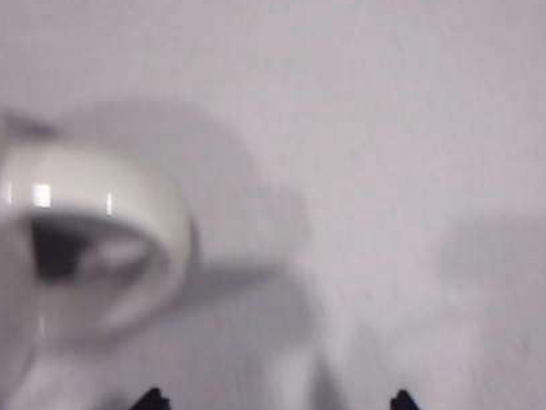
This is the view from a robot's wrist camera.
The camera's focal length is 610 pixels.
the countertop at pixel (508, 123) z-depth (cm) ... 28
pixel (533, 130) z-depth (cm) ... 28
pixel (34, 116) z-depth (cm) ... 25
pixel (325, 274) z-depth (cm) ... 22
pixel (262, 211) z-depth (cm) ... 23
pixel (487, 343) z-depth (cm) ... 21
